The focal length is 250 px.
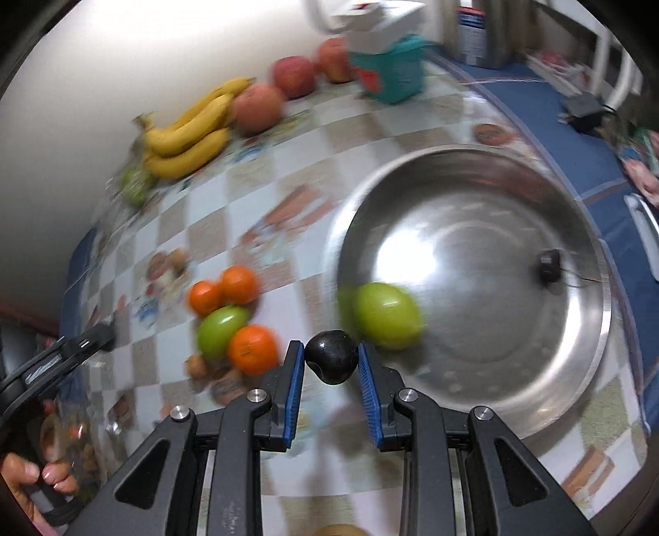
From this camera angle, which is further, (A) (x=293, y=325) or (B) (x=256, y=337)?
(A) (x=293, y=325)

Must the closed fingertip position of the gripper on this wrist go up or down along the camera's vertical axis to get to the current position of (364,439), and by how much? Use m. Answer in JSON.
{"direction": "down", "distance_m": 0.079}

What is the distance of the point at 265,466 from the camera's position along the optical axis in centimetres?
17.3

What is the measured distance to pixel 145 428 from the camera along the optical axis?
0.718 ft

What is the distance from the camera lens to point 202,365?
20.1 cm

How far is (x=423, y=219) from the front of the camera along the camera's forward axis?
0.197 metres

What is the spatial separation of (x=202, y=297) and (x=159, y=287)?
12.5 cm

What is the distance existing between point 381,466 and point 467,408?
0.251 ft

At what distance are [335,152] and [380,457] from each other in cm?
28.6

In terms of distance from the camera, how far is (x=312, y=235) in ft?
0.735

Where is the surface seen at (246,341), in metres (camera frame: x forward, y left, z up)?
(0.176, 0.060, -0.043)

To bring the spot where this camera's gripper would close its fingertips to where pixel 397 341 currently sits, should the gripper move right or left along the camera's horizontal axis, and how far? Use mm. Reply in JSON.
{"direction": "right", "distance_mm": 42}

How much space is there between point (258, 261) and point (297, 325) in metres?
0.075

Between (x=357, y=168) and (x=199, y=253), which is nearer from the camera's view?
(x=357, y=168)

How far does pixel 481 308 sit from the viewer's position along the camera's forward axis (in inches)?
6.47

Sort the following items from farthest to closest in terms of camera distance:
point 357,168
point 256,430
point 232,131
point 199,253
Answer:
point 232,131 > point 199,253 > point 357,168 > point 256,430

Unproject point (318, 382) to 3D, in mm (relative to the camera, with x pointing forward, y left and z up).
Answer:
(185, 7, -76)

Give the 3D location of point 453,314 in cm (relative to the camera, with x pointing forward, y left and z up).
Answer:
(17.0, -9.3, -2.3)

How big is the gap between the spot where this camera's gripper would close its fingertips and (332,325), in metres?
0.034

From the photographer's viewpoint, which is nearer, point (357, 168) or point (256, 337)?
point (256, 337)

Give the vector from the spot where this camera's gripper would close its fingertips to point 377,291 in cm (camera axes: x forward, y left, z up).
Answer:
(3.3, -3.1, 3.1)

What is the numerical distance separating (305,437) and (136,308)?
287mm

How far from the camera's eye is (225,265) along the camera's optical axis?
0.246 meters

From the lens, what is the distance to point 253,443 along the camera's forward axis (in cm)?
6.2

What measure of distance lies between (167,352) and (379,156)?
314mm

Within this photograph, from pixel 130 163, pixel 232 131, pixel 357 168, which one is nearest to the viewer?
pixel 357 168

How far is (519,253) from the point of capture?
0.538 ft
